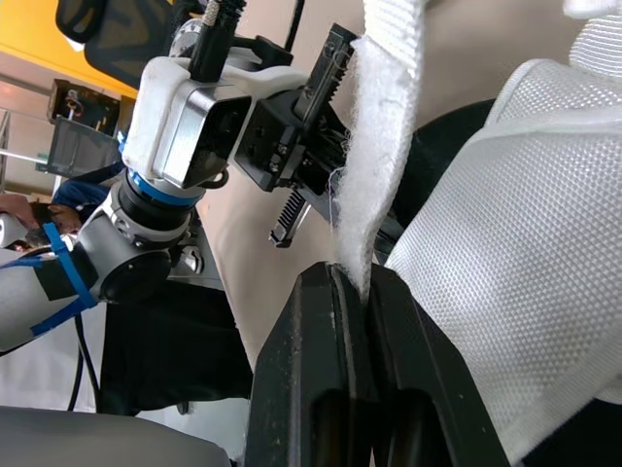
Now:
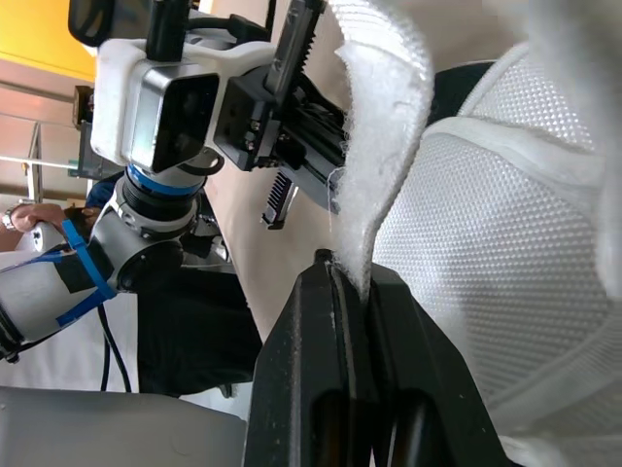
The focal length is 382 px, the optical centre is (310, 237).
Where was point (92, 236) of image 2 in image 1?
[77, 242]
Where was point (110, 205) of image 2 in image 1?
[102, 210]
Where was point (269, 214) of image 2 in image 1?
[278, 232]
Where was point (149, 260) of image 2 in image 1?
[136, 270]
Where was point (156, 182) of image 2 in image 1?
[159, 190]
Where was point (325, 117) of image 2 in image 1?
hidden
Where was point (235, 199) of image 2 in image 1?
[230, 214]
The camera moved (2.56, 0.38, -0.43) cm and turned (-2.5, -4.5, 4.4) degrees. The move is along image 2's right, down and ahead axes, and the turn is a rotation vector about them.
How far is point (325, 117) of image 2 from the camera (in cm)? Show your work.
Same point in image 1: hidden, so can't triangulate
Depth ≈ 19.0 cm
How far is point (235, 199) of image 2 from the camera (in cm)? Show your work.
Same point in image 1: (230, 214)
Lens distortion: small
Corrected for the turn = (230, 214) rotated by (2.5, 4.5, -4.4) degrees = (259, 203)
Disparity in x = 259 - 235 = 24 px
Pixels from centre = 259 - 310 = -51 px
Depth = (focal length * move right - pixels from centre * move ahead) / disparity = (382 * 2.56 - (-51) * (-0.43)) / 24 = (977.92 - 21.93) / 24 = 955.99 / 24 = 39.8 cm
